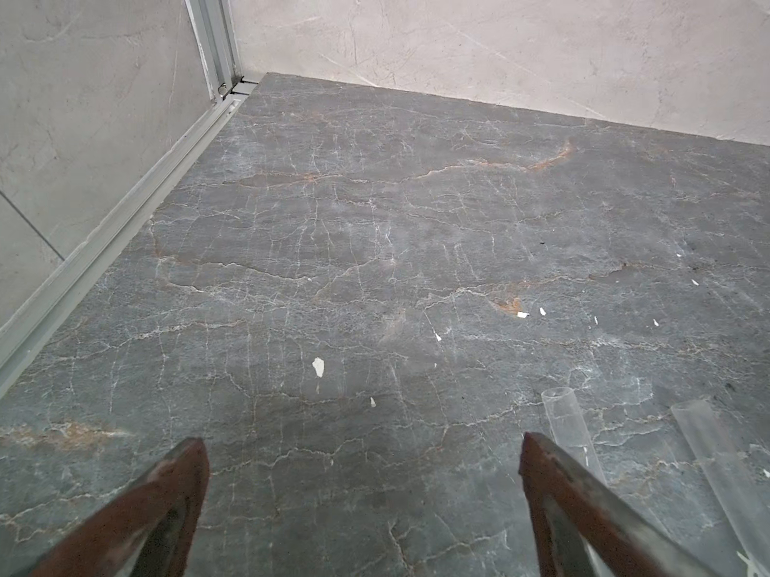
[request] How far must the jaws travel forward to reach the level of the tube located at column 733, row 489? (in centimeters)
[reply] Approx. 3.1 cm.
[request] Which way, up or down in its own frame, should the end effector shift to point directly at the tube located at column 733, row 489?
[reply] Go down.
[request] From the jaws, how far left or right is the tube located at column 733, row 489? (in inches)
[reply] About 6.9 in right.
